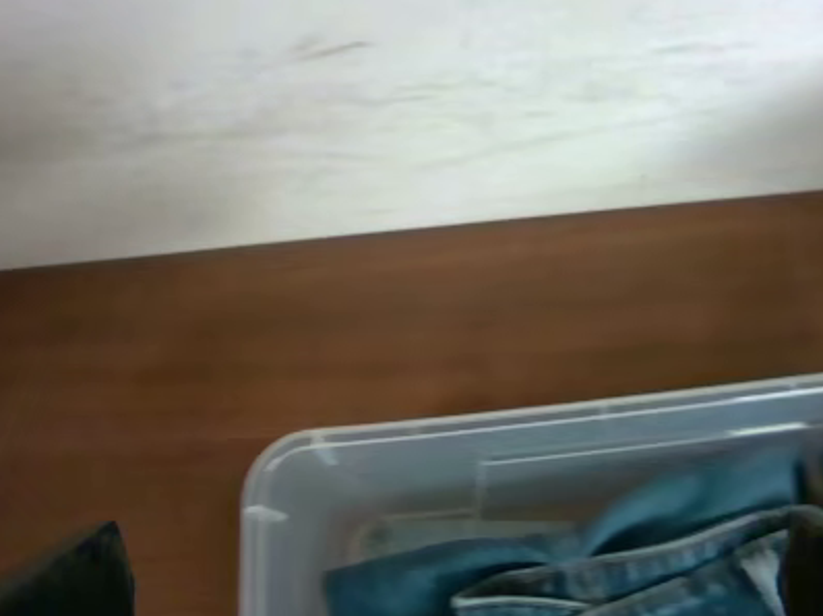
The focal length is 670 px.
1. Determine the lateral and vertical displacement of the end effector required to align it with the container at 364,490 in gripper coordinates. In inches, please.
left 1.8; down 6.0
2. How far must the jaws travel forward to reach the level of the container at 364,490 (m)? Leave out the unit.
0.190
